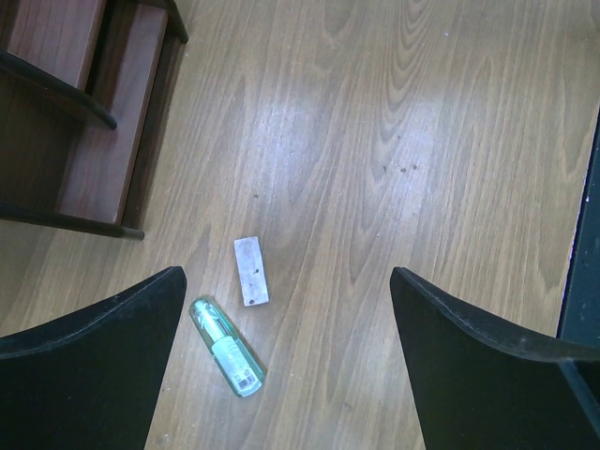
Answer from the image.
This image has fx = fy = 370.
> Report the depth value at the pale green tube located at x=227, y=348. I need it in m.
0.29 m or so.
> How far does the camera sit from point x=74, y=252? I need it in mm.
The depth is 303 mm.
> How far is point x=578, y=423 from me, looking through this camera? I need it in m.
The camera is 0.05 m from point x=578, y=423.
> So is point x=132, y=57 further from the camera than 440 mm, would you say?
no
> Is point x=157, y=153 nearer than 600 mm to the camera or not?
yes
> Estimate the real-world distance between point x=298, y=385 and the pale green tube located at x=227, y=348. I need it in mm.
About 68 mm, straight-line.
